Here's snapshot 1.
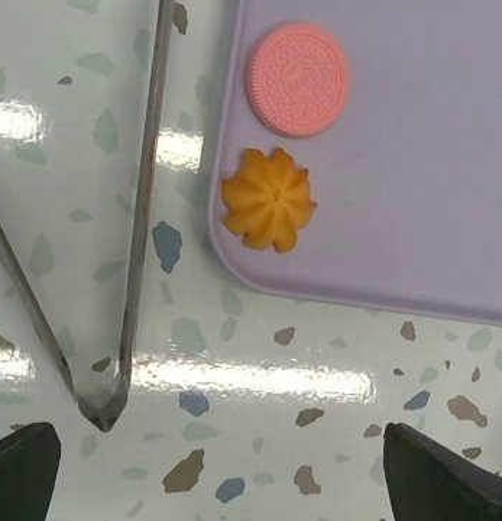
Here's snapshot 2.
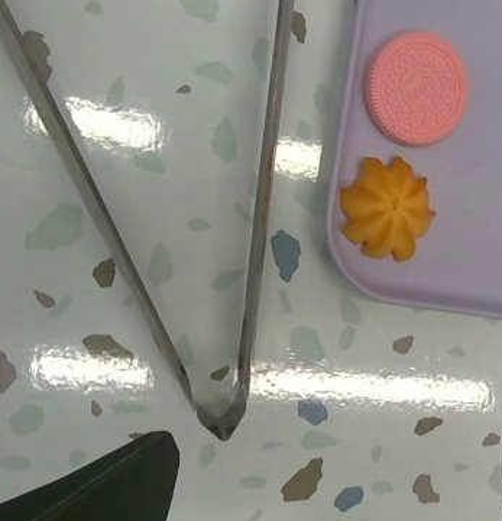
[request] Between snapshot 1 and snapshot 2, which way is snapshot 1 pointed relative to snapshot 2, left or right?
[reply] Right.
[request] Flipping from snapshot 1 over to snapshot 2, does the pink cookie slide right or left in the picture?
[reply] Right.
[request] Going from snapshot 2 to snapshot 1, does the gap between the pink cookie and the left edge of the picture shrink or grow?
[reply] Shrink.
